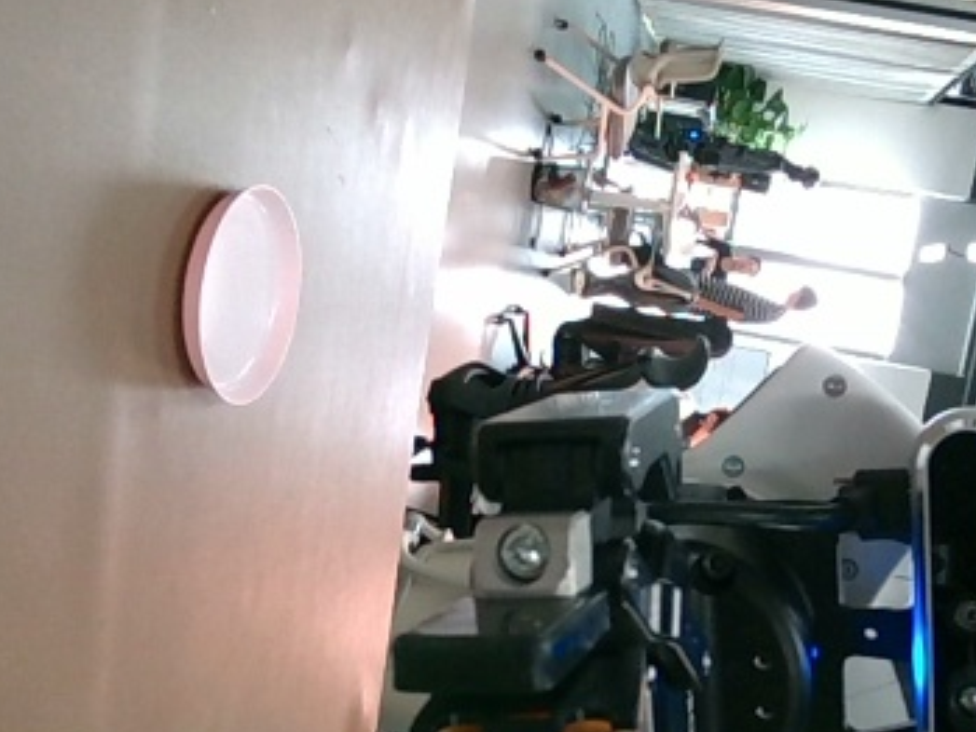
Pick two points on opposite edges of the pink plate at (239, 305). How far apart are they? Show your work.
True size ~ 17.9 cm
Edges: (228, 400), (255, 189)
Size in the image = sqrt((255 - 228)**2 + (400 - 189)**2) = 213 px
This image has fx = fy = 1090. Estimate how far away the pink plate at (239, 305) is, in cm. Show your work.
Distance from the camera = focal length * true size / size in the image = 1090 * 17.9 / 213 = 91.6 cm
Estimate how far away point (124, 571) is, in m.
0.827
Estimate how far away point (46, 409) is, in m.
0.691
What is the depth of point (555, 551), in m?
0.147
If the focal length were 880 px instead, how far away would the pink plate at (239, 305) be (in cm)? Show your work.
Distance from the camera = focal length * true size / size in the image = 880 * 17.9 / 213 = 74.0 cm
